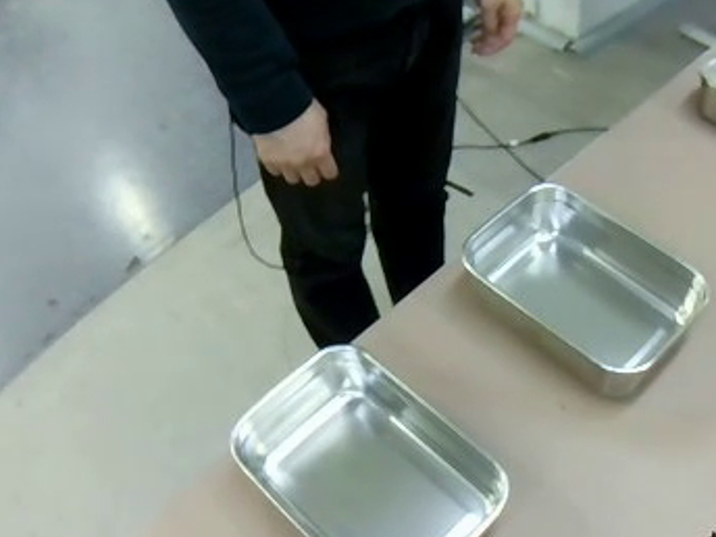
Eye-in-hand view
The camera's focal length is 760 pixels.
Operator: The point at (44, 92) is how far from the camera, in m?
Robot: 2.58 metres
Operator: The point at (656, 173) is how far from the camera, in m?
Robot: 0.72 metres
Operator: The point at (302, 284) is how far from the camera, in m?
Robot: 1.31 metres
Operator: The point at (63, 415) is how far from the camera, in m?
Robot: 1.68 metres
